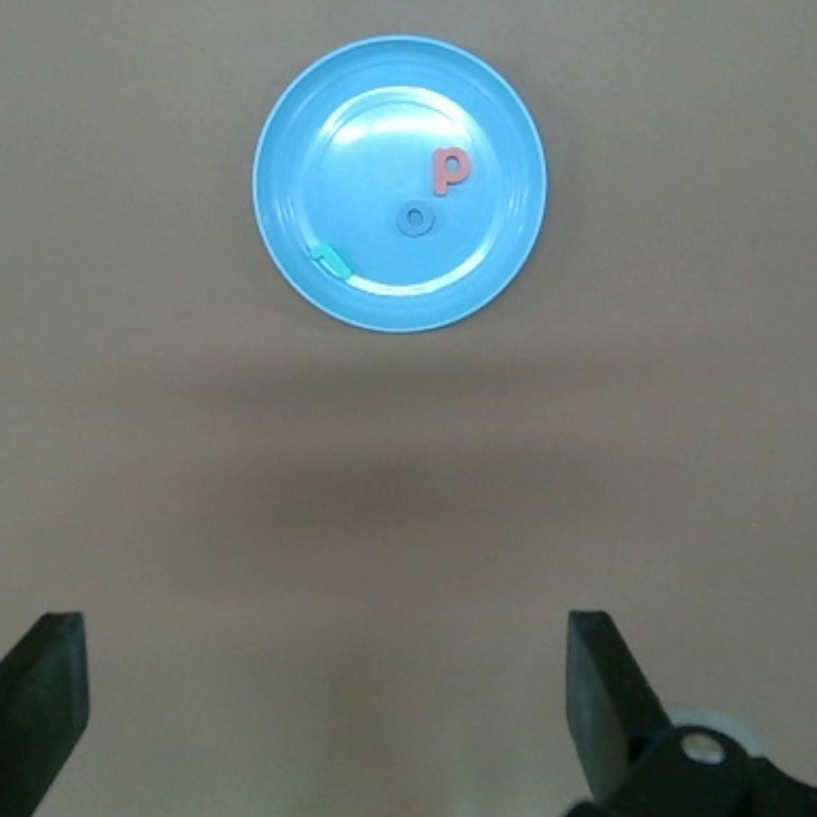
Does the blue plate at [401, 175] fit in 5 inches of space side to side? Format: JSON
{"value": false}
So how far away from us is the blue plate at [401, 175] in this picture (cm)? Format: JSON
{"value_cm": 56.3}
